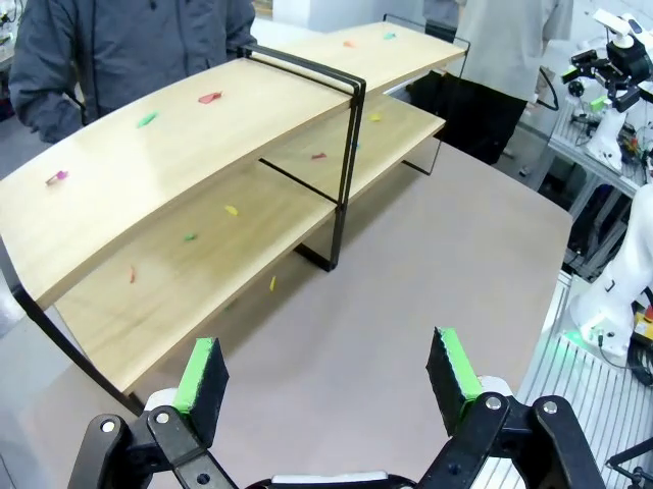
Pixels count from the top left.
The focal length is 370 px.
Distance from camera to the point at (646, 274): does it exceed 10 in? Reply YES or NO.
YES.
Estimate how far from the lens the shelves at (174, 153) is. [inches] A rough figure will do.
Approximately 12 in.
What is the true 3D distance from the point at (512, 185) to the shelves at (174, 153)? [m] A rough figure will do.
Approximately 0.89 m.
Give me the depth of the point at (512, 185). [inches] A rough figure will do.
Approximately 36 in.
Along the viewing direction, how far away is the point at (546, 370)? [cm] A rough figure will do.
Approximately 72 cm.
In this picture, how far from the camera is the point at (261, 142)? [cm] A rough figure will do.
Approximately 34 cm.
